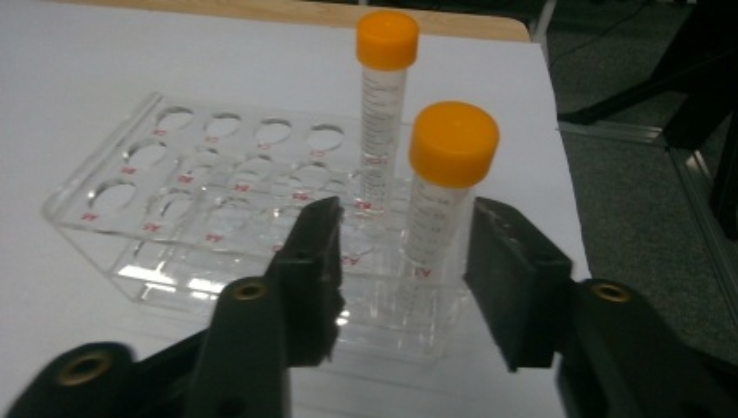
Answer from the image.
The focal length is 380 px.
<question>distance from the point at (115, 202) to the point at (691, 216)?
A: 259.7 centimetres B: 129.4 centimetres C: 91.3 centimetres D: 183.3 centimetres</question>
<answer>B</answer>
<question>which one closer to camera, the point at (28, 39) or the point at (449, 164)?
A: the point at (449, 164) B: the point at (28, 39)</question>
<answer>A</answer>
<question>By how much does the camera's distance to the point at (691, 216) exceed its distance to the point at (115, 202)?
A: 86.4 centimetres B: 123.4 centimetres C: 60.5 centimetres</question>
<answer>A</answer>
<question>Checking: how far is the point at (131, 272) from my camera right now?
A: 8.9 centimetres B: 20.1 centimetres C: 13.4 centimetres</question>
<answer>B</answer>
<question>how far away is the point at (28, 39) from the point at (70, 63)
A: 3.4 centimetres B: 7.3 centimetres</question>
<answer>B</answer>
